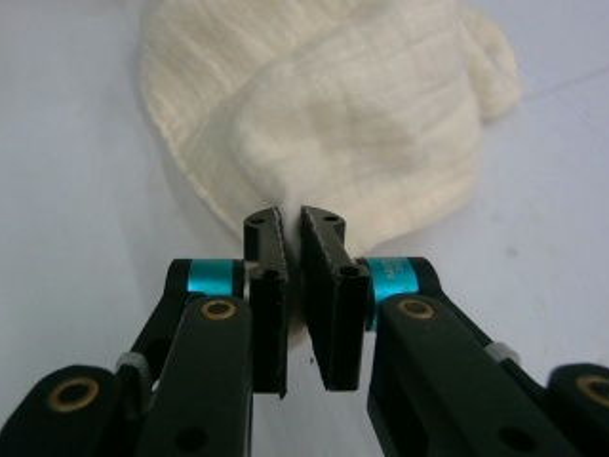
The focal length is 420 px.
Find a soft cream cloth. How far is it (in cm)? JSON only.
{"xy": [322, 99], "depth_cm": 14.9}
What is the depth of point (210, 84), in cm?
17.6
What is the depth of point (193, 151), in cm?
16.3
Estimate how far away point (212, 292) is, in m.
0.083
